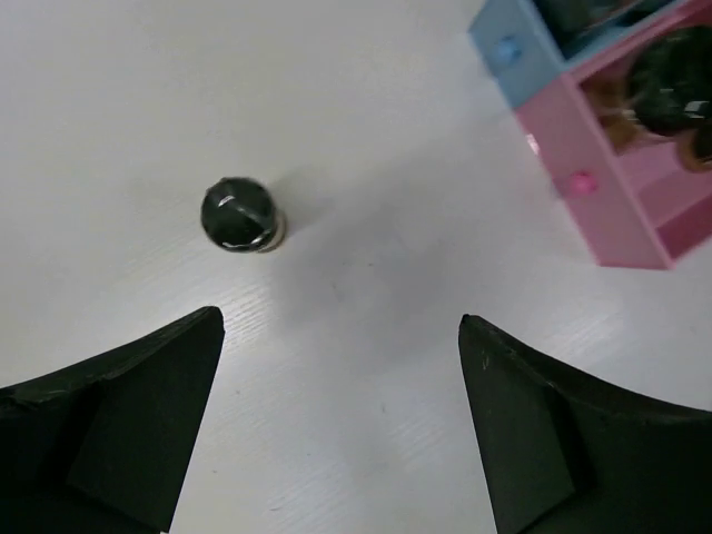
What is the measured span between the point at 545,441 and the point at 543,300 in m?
0.305

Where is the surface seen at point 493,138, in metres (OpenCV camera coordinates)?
(0.112, -0.108, 0.354)

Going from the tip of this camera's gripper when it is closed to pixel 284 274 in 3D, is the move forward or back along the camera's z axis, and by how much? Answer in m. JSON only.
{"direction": "forward", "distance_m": 0.194}

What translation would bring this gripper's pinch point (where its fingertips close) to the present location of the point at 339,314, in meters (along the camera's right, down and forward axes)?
(-0.007, 0.018, 0.198)

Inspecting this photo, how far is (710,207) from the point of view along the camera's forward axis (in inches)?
13.45

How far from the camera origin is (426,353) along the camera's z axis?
1.161 ft

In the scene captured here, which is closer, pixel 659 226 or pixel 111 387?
pixel 111 387

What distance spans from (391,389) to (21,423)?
0.310 m

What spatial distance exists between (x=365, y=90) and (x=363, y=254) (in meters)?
0.129

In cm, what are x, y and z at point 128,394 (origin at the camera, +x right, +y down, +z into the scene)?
(-4.7, 2.6, 9.0)

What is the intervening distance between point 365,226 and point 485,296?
11.4cm

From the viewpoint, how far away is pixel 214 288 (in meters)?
0.339

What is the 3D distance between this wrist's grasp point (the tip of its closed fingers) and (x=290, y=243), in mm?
202

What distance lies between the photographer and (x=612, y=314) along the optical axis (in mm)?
366

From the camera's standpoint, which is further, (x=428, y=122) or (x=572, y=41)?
(x=428, y=122)

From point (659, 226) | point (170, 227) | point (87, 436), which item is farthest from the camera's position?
point (659, 226)

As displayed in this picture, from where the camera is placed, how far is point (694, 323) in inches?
14.65

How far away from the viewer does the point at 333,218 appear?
34.6 centimetres

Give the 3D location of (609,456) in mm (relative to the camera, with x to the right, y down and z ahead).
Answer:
(35, 26, 61)

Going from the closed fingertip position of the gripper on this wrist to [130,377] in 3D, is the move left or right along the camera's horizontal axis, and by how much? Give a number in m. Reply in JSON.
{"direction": "left", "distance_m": 0.041}

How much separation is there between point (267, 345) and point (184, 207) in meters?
0.125

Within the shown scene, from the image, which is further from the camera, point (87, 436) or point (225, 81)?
point (225, 81)

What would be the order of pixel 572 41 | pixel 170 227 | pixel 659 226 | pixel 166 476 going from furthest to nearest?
pixel 659 226
pixel 170 227
pixel 572 41
pixel 166 476

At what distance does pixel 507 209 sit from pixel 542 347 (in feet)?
0.387

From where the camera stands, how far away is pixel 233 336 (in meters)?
0.342

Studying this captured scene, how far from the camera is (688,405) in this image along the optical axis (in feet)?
1.224

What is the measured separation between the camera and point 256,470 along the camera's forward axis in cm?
34.5
